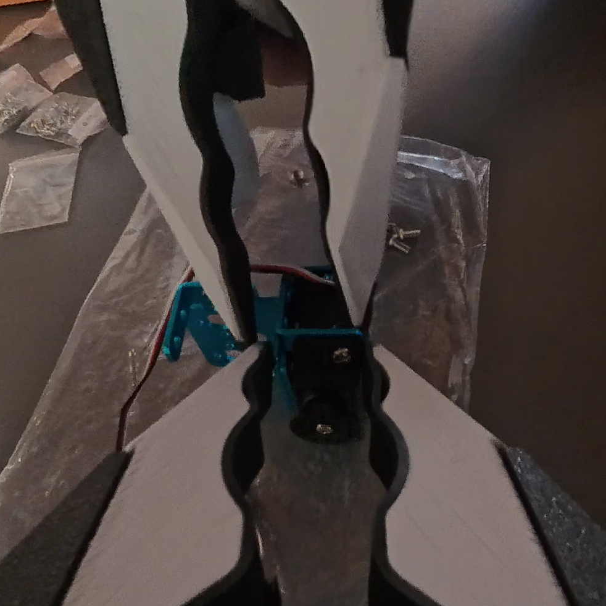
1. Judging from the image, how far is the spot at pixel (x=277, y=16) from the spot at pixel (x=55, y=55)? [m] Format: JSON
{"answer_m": 0.271}
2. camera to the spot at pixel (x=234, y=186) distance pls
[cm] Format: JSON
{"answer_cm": 17.3}
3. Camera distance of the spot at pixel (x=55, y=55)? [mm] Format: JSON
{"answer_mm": 375}
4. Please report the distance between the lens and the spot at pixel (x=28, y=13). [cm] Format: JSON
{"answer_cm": 41.7}
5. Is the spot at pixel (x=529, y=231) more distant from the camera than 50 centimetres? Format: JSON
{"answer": false}
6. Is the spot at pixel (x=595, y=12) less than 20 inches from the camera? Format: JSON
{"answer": true}
